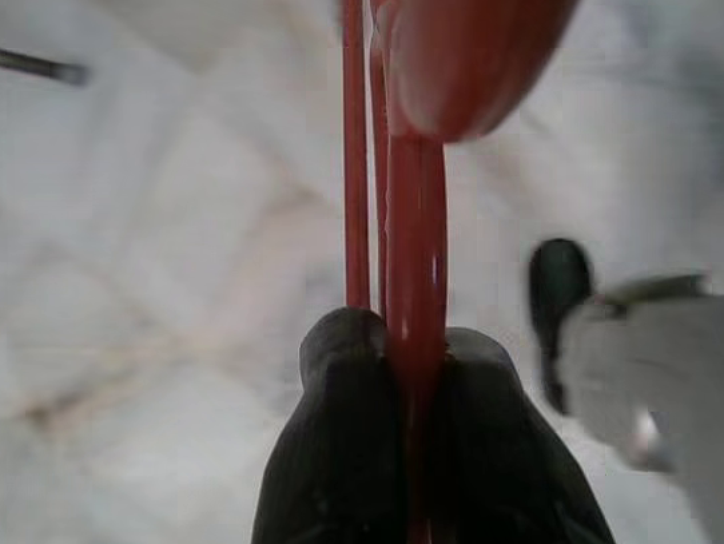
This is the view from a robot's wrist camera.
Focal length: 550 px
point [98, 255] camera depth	800mm
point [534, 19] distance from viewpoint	75mm
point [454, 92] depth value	82mm
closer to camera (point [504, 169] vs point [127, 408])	point [504, 169]
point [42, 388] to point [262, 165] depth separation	145mm
